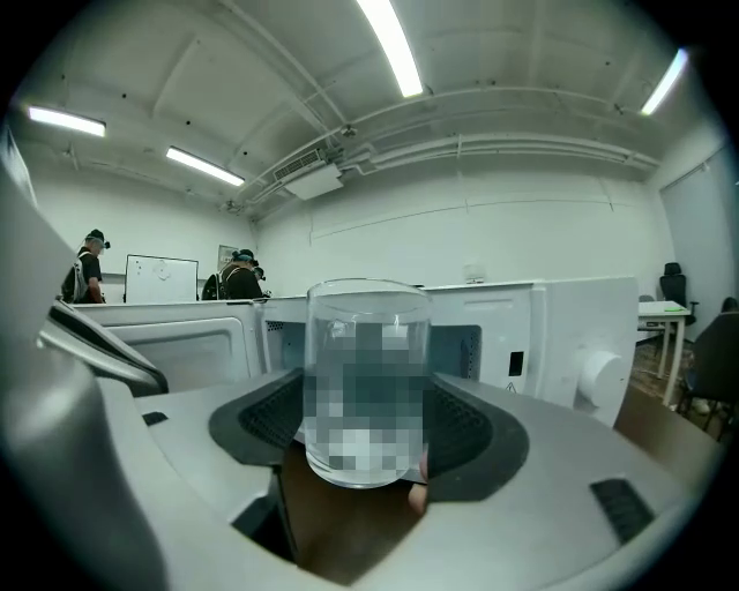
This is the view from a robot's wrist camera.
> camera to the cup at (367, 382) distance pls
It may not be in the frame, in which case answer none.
0.07 m.
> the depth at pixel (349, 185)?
Roughly 2.77 m.
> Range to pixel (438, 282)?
The camera is 2.15 m from pixel (438, 282).
